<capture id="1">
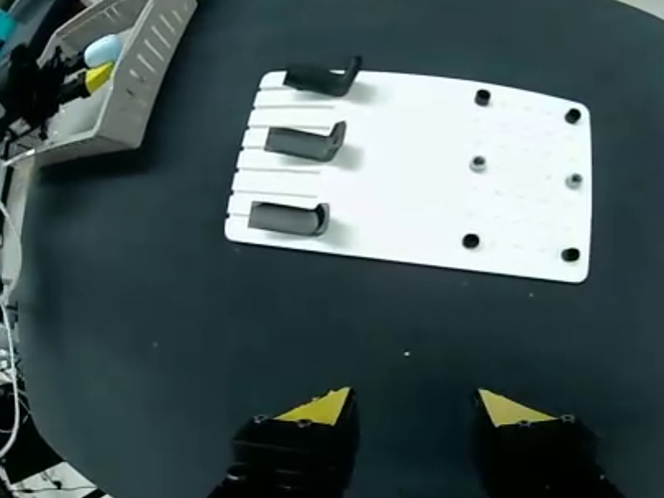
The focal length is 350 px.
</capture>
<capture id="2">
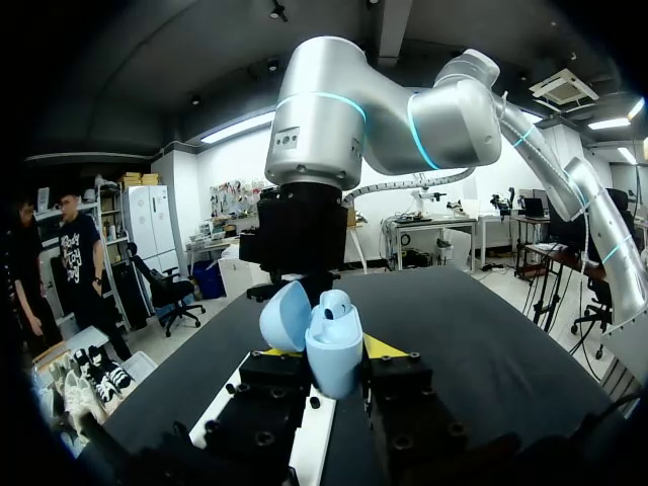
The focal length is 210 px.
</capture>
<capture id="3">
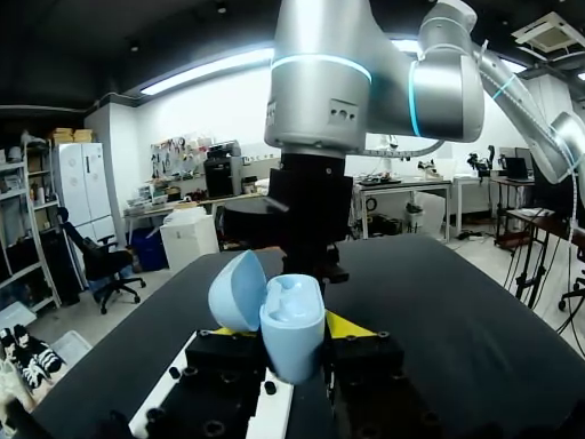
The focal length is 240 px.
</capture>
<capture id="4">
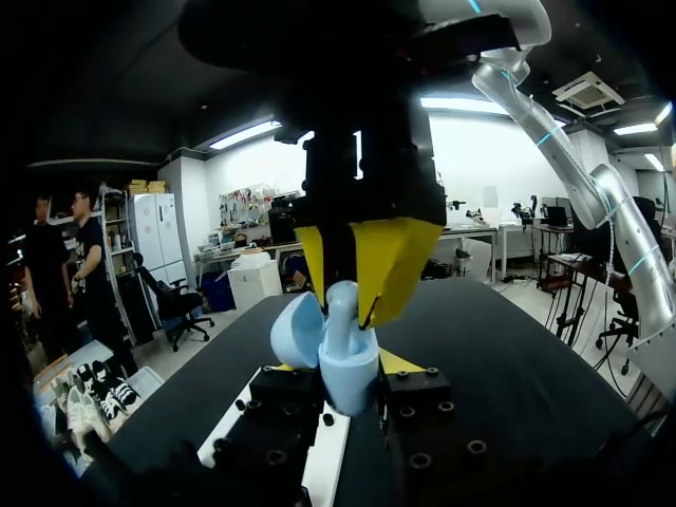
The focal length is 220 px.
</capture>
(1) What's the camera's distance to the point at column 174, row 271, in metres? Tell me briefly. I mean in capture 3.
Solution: Somewhere near 2.252 m.
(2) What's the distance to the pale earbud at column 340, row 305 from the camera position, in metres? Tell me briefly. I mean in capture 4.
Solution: Estimated at 0.092 m.
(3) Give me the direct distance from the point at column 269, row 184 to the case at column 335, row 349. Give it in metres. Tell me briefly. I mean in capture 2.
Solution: I get 3.362 m.
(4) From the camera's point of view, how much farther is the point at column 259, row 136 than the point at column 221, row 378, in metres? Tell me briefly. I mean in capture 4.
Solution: by 2.671 m
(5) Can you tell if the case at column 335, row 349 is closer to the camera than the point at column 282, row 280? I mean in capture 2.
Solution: yes
